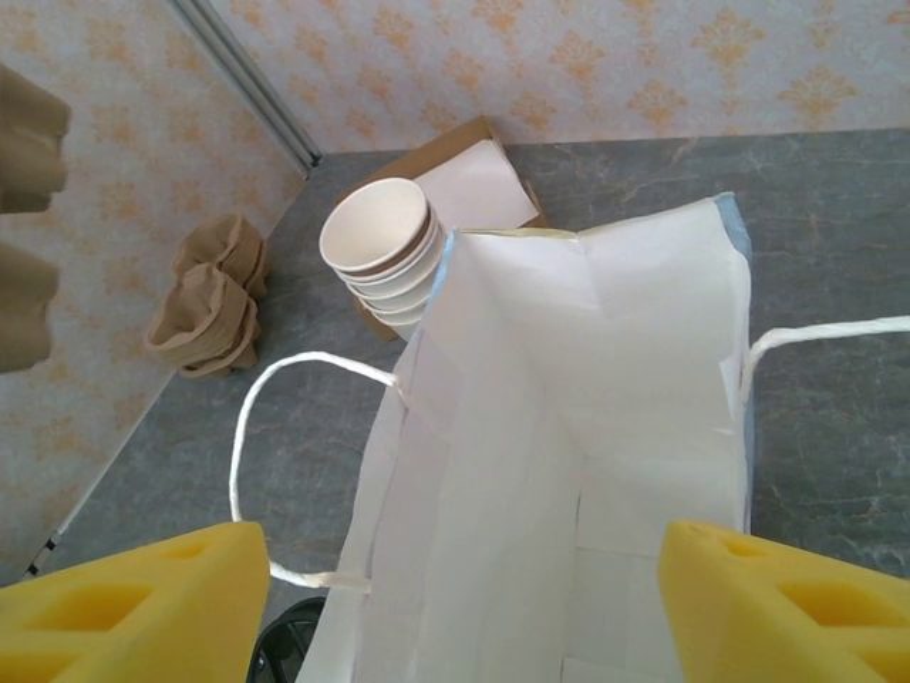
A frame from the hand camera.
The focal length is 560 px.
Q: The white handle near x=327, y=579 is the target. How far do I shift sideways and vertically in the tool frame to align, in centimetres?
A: The gripper should go 3.9 centimetres left and 6.0 centimetres down.
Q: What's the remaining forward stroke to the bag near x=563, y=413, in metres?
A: It's 0.234 metres.
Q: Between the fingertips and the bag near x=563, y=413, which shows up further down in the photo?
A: In the photo, the fingertips appear further down.
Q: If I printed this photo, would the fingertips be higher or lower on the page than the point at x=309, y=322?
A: The fingertips are lower in the photo.
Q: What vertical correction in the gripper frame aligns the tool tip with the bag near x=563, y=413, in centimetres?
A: The TCP, moving up or down in the gripper frame to center on the bag near x=563, y=413, needs to go 13.0 centimetres down.
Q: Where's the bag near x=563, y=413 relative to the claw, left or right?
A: Right, judging by the image.
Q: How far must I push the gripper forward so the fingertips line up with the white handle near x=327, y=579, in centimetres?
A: Around 4.4 centimetres to go.
